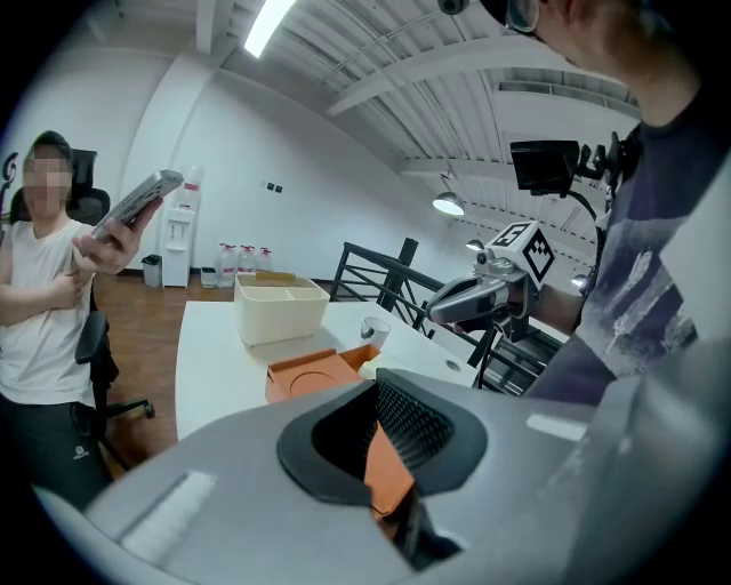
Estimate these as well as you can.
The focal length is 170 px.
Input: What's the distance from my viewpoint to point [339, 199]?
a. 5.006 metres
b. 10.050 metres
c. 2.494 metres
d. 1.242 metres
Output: c
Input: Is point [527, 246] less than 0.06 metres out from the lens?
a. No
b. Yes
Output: a
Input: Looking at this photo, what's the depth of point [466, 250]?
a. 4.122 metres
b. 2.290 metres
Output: a
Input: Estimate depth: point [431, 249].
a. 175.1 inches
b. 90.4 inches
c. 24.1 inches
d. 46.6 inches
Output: a
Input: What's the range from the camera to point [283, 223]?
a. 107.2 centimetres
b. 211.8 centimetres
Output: b
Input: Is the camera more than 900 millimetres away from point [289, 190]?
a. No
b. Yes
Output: b
